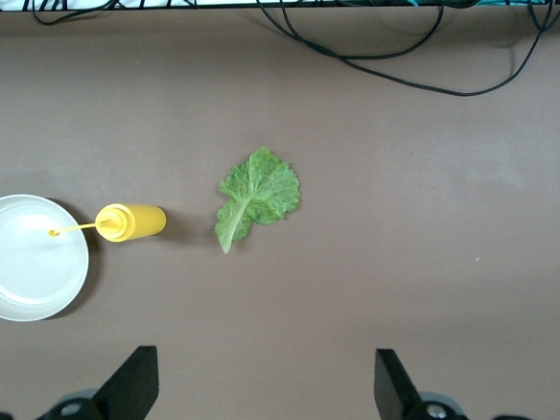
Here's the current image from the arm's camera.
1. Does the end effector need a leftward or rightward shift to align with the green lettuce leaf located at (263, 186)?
Left.
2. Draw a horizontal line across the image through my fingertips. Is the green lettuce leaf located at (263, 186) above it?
Yes.
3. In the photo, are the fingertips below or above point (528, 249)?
Below.
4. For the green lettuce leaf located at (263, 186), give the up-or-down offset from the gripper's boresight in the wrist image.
0.066 m up.
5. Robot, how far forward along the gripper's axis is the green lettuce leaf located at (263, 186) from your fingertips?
0.436 m.
